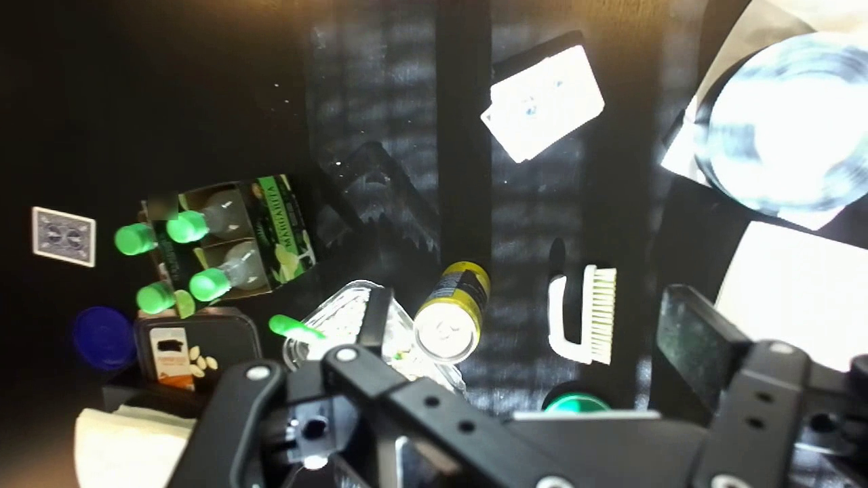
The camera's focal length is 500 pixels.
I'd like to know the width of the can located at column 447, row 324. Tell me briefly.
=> About 5.2 cm across.
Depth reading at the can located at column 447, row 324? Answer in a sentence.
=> It's about 41.9 cm away.
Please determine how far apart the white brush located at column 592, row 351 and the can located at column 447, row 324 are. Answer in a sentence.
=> I get 18.6 cm.
